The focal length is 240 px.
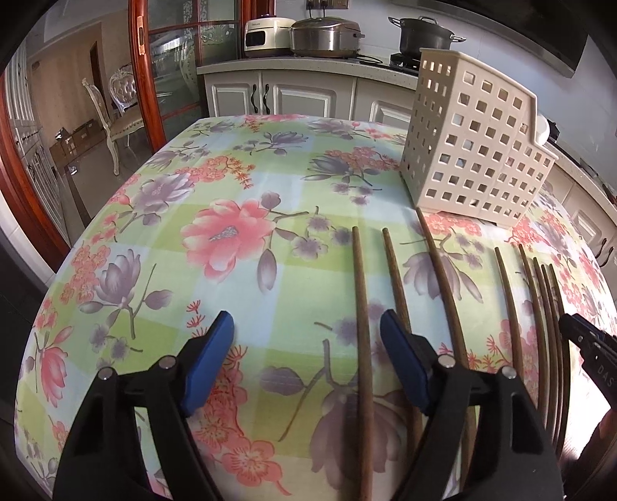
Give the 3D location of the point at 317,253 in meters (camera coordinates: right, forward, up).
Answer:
(0.007, 0.168, 0.001)

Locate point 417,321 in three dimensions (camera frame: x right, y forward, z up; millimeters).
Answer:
(69, 134, -42)

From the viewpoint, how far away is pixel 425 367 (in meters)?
0.070

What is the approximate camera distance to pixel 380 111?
0.603 m

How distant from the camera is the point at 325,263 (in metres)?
0.162

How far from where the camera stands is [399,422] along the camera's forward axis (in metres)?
0.095

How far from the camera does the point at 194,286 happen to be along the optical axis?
14.5 centimetres

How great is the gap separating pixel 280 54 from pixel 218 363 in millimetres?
1222

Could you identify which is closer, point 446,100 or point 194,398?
point 194,398

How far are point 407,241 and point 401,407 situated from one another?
125 millimetres

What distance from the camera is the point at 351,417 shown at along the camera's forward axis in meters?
0.099

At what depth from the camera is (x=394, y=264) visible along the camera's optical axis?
0.158m

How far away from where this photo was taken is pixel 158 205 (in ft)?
0.663

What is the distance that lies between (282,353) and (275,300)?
3.4cm

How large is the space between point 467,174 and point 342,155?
0.153 meters

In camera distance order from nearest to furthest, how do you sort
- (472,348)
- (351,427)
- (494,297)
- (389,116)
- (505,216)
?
1. (351,427)
2. (472,348)
3. (494,297)
4. (505,216)
5. (389,116)

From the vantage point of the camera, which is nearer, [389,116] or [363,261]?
[363,261]

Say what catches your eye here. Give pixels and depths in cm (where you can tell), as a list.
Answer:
- cream perforated utensil basket [474, 153]: 14.8 cm
- pot [420, 34]
